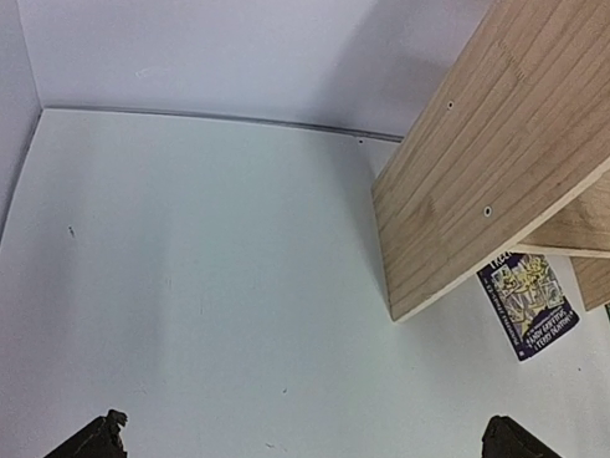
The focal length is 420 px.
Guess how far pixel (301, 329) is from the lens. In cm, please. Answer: 47.1 cm
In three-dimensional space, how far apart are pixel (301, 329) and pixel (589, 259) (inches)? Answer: 20.0 in
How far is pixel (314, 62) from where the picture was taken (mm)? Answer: 546 mm
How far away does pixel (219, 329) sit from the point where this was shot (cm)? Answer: 44.6 cm
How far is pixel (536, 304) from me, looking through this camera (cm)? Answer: 55.3 cm
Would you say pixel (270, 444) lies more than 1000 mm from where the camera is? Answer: No
